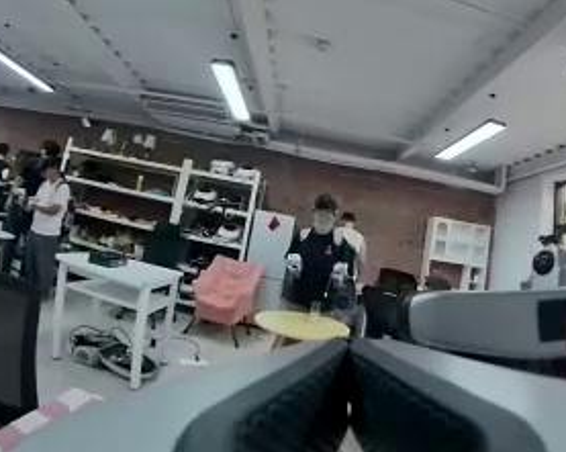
(1) Camera distance of the spot at pixel (139, 103), in cm? Reply in plain English.
Solution: Maybe 429 centimeters.
(2) The spot at pixel (305, 13) vs the spot at pixel (562, 234), which is nearer the lens? Reply in plain English.
Solution: The spot at pixel (305, 13).
(3) Give me the range from the camera to the spot at pixel (229, 66). [cm] Reply in plain English.
Solution: The spot at pixel (229, 66) sits about 242 centimeters away.
(4) I want to know how far the spot at pixel (217, 309) is from the camera. [cm] Reply in plain English.
Solution: Approximately 325 centimeters.
